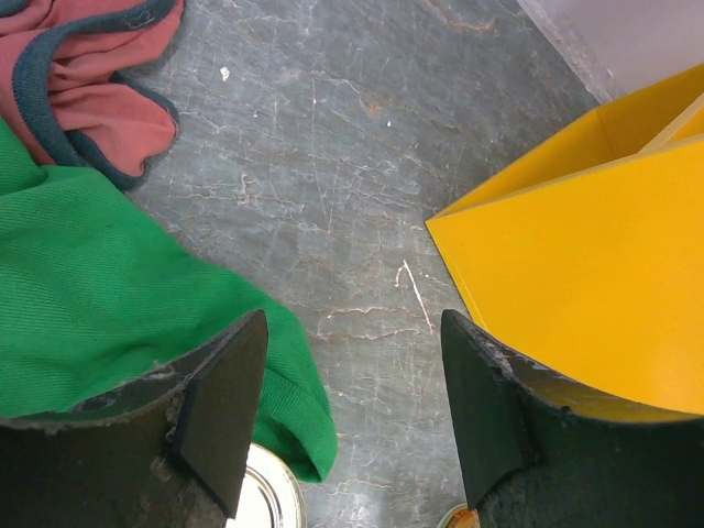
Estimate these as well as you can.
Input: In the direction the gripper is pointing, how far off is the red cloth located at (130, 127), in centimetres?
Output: 13.3 cm.
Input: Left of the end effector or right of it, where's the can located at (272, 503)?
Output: Left.
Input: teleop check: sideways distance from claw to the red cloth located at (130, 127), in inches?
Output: 4.9 in to the left.
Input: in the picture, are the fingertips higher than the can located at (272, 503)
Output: Yes.
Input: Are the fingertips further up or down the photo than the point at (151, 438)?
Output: Up.
